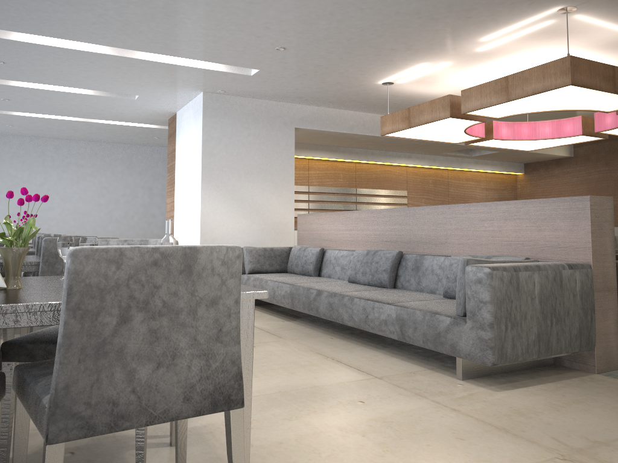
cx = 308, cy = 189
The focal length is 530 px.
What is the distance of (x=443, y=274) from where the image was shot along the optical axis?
152 inches

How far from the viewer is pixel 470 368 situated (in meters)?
2.89

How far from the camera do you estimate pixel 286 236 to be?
6.90 metres

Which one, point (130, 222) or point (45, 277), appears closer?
point (45, 277)

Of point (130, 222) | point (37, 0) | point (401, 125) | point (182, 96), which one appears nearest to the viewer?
point (37, 0)

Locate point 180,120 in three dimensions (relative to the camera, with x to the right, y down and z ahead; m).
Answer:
(-1.78, -0.96, 7.41)

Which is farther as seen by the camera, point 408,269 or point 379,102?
point 379,102

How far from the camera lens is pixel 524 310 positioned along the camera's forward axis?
9.00 feet

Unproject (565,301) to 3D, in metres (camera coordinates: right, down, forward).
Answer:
(1.39, 0.61, 2.89)

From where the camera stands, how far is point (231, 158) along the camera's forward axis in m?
6.62

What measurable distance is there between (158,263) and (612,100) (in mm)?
4501

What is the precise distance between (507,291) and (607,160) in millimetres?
7682

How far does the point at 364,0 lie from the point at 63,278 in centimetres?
303

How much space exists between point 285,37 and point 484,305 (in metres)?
2.98

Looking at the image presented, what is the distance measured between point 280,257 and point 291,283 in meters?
1.23

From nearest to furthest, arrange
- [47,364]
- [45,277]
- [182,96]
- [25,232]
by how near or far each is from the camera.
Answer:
[47,364], [25,232], [45,277], [182,96]

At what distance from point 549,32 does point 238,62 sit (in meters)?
2.88

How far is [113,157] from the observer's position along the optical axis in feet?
33.8

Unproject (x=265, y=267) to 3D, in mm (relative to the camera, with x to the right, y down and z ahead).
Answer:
(-473, 850, 5774)

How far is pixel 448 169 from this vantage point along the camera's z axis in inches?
392

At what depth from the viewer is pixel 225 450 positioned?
193 cm

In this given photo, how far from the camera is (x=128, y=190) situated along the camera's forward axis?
34.1 ft

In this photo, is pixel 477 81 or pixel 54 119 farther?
pixel 54 119
